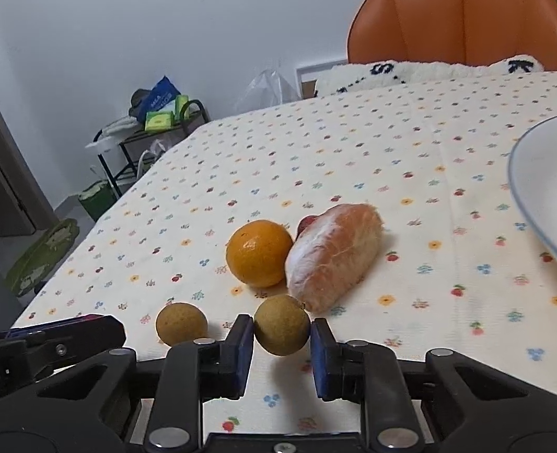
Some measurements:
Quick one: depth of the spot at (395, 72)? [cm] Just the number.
68.9

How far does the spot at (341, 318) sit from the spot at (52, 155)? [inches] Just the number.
110.9

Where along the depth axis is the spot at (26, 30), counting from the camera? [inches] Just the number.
72.9

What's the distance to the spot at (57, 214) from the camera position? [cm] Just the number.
252.4

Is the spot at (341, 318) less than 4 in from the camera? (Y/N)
N

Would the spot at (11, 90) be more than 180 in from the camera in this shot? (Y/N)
N

